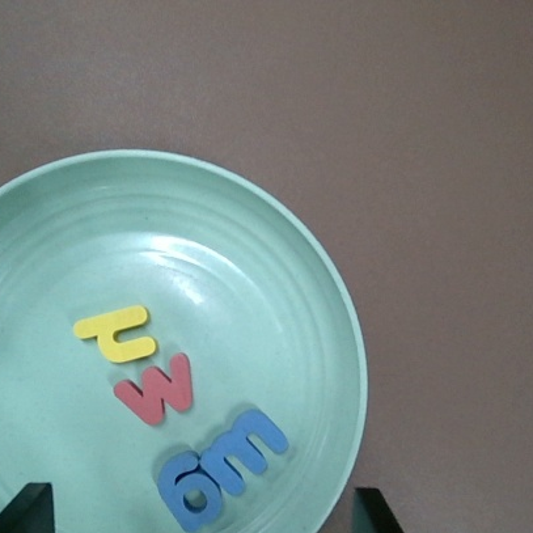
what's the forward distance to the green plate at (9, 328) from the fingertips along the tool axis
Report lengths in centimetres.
7.1 cm.
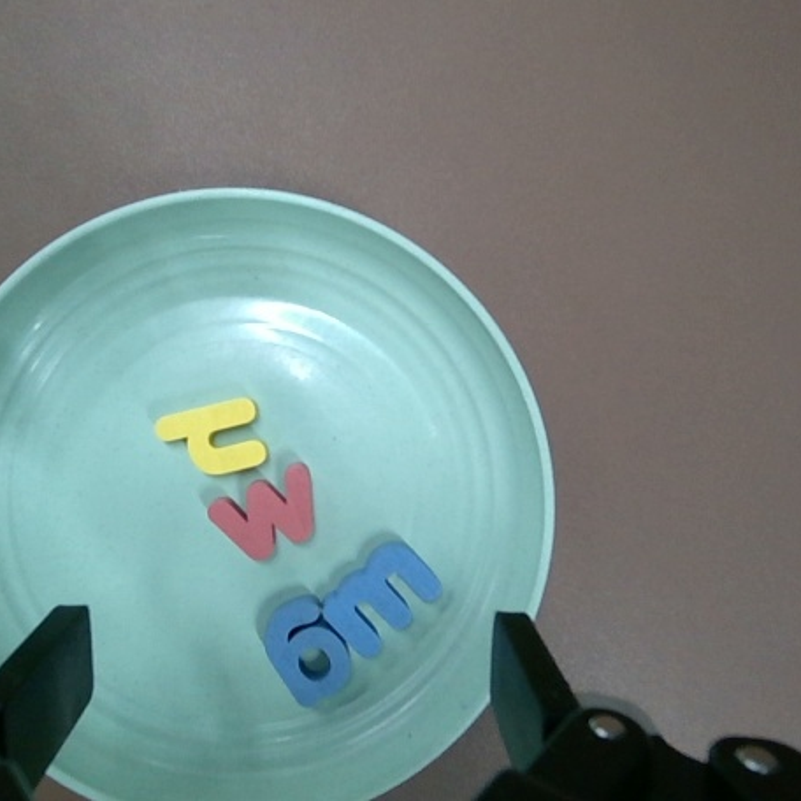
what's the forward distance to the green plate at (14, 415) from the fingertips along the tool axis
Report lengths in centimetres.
6.3 cm.
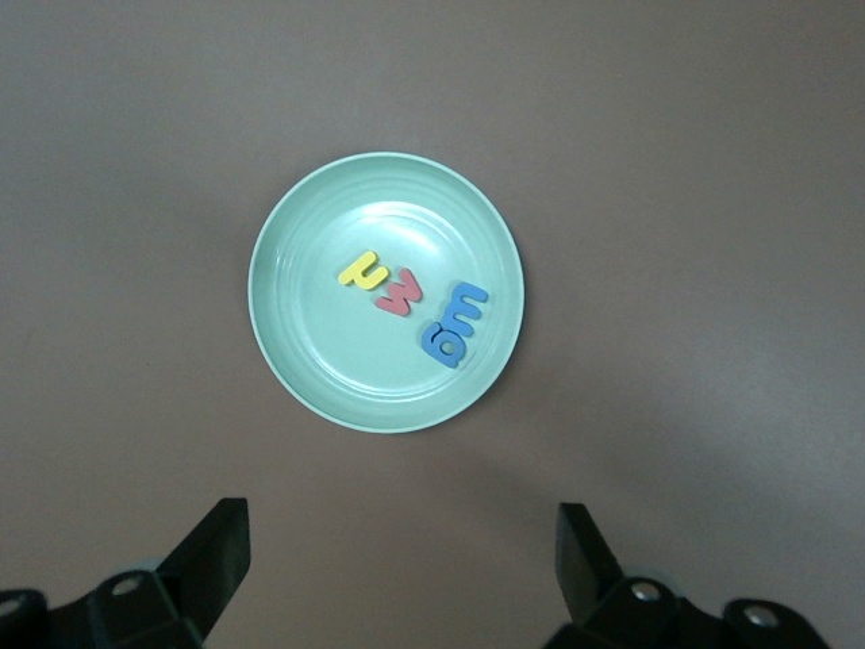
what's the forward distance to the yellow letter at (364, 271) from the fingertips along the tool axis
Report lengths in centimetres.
23.4 cm.
